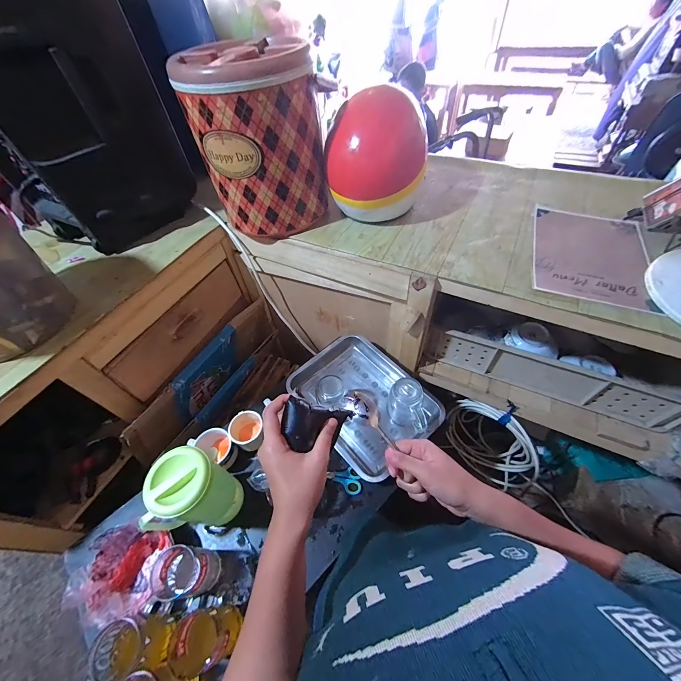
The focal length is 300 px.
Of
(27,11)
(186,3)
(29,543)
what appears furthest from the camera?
(186,3)

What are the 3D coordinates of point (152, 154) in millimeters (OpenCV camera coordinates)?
(-444, -440, 705)

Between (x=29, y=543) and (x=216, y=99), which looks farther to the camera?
(x=29, y=543)

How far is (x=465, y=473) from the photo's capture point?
35.4 cm

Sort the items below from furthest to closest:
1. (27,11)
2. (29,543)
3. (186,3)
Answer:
(186,3)
(29,543)
(27,11)

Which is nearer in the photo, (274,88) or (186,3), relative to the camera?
(274,88)

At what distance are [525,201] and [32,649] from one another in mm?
2289

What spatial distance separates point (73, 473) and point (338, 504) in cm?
64.8

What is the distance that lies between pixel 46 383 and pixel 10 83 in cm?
53.0

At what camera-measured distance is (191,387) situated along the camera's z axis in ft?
2.743

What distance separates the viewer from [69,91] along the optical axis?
561 mm

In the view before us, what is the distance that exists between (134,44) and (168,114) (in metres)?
0.120

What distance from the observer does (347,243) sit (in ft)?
2.322

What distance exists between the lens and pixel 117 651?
0.496 m

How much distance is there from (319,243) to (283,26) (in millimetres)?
507

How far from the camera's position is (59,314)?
1.984 ft

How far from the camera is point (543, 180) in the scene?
81.6 centimetres

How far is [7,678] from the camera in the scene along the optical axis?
1.096 meters

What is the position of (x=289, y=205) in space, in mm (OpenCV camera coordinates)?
(-116, -308, 680)

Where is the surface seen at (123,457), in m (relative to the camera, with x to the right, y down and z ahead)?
(-0.558, 0.300, 0.770)

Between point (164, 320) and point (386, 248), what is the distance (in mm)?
561

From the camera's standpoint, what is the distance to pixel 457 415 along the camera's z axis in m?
1.067

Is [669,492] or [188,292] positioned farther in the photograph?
[669,492]
